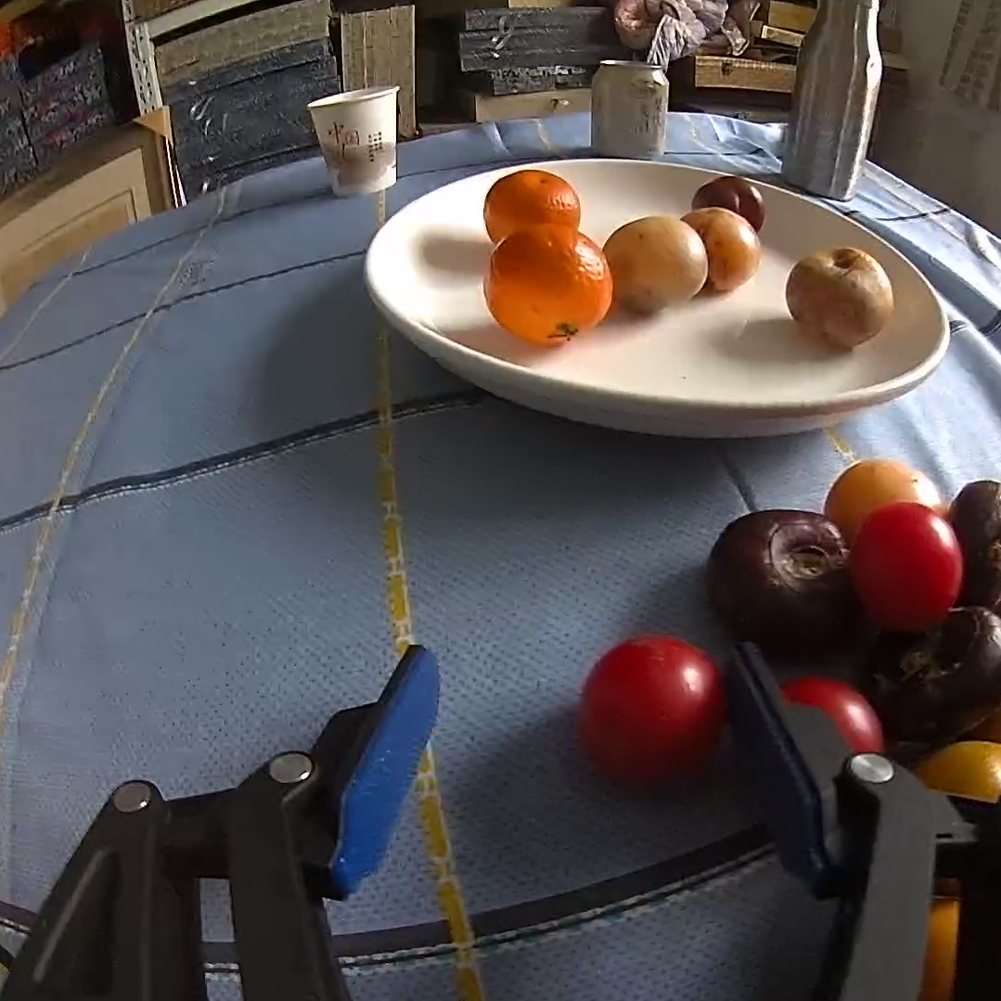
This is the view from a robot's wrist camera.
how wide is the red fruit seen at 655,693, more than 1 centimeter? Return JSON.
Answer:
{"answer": true}
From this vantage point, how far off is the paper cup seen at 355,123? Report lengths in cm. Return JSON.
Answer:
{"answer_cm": 32.1}
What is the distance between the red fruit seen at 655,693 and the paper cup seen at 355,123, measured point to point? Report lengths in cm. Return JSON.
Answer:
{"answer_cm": 42.3}
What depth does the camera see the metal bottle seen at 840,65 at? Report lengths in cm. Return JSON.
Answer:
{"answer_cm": 30.8}
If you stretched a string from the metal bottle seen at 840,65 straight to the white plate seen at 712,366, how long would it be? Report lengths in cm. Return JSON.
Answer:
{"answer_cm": 35.4}
